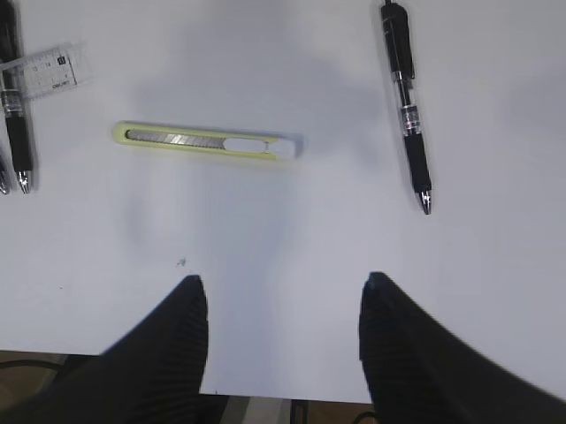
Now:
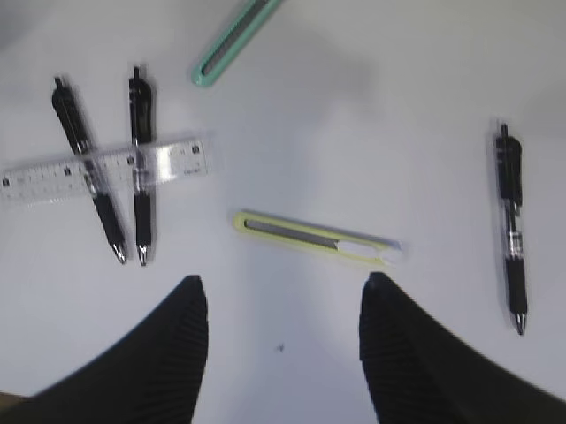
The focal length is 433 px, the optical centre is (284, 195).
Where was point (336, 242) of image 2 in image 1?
[223, 141]
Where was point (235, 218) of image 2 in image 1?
[116, 130]
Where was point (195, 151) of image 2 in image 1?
[61, 62]
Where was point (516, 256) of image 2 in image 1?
[414, 130]
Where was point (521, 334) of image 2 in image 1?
[428, 213]
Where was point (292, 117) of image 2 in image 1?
[162, 13]
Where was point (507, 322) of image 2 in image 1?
[412, 204]
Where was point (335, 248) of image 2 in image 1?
[223, 148]
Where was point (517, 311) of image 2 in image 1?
[421, 190]
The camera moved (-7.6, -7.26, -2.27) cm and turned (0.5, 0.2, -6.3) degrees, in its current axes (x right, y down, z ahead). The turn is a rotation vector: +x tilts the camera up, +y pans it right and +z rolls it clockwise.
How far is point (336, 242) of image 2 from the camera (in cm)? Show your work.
In image 1: (223, 141)
Lens distortion: small
Corrected for the turn = (223, 141) rotated by (-0.5, -0.2, 6.3) degrees = (228, 138)
Parallax in x = 228 − 336 = -108 px
Pixels from centre = 228 − 284 = -56 px
Depth = (focal length × move right − pixels from centre × move ahead) ÷ parallax = (433 × (-7.6) − (-56) × (-2.27)) ÷ (-108) = (-3290.8 − 127.12) ÷ (-108) = -3417.92 ÷ (-108) = 31.6 cm
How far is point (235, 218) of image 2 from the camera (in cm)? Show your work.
In image 1: (116, 130)
Lens distortion: small
Corrected for the turn = (116, 130) rotated by (-0.5, -0.2, 6.3) degrees = (122, 116)
Parallax in x = 122 − 235 = -113 px
Pixels from centre = 122 − 284 = -162 px
Depth = (focal length × move right − pixels from centre × move ahead) ÷ parallax = (433 × (-7.6) − (-162) × (-2.27)) ÷ (-113) = (-3290.8 − 367.74) ÷ (-113) = -3658.54 ÷ (-113) = 32.4 cm
